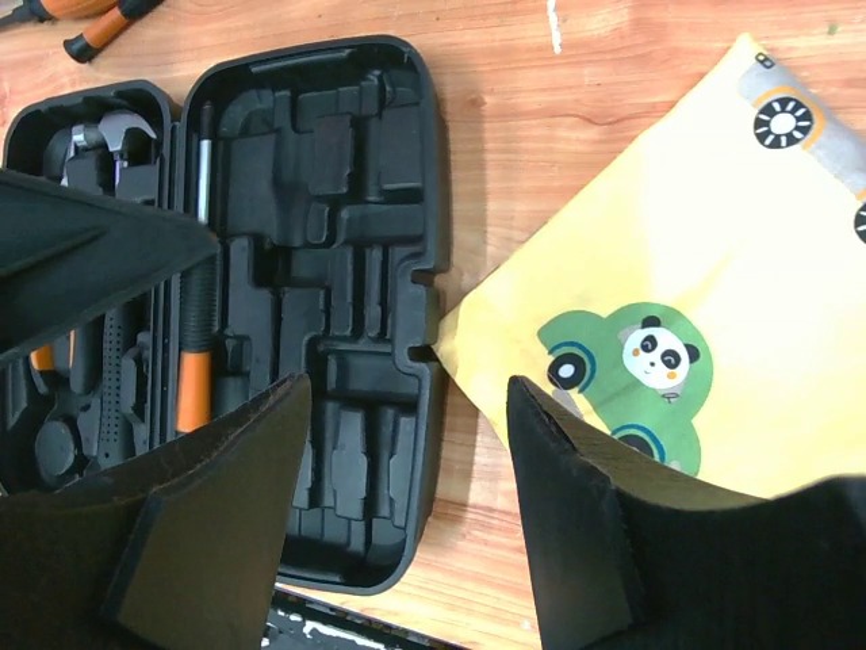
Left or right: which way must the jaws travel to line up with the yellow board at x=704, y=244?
right
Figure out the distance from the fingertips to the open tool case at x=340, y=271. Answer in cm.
12
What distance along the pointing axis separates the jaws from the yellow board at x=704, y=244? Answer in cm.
7
